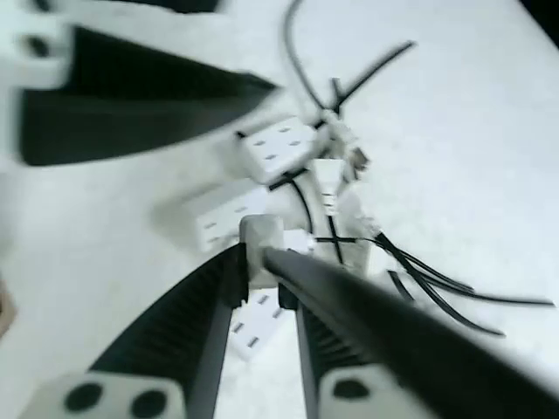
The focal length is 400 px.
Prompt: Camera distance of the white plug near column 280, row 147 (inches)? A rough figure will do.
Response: 11 inches.

